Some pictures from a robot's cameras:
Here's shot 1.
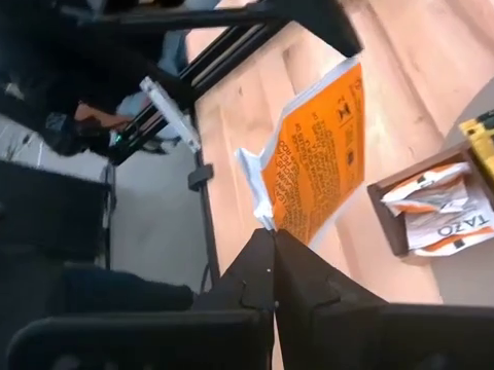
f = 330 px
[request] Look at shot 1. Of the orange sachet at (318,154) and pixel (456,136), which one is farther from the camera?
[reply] pixel (456,136)
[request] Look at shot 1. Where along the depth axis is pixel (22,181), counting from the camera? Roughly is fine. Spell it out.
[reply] two hundred one centimetres
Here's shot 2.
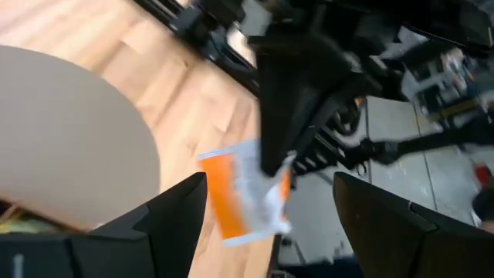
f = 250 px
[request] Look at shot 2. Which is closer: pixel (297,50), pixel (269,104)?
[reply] pixel (297,50)
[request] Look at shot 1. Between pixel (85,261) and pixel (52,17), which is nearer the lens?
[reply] pixel (52,17)
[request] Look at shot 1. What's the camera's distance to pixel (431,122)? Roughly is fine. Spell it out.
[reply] thirty-five centimetres
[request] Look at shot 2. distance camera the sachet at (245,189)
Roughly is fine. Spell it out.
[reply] fifteen centimetres
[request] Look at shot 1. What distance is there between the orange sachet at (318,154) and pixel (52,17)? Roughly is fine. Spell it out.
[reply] forty-nine centimetres
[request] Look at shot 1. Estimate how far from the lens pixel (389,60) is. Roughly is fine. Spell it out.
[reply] forty centimetres
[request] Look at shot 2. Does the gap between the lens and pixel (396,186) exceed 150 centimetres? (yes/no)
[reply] yes
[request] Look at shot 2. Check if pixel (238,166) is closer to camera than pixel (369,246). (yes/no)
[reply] no
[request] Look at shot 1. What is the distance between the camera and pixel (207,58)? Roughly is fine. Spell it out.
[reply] sixty-two centimetres
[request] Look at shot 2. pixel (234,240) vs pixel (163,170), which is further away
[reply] pixel (163,170)
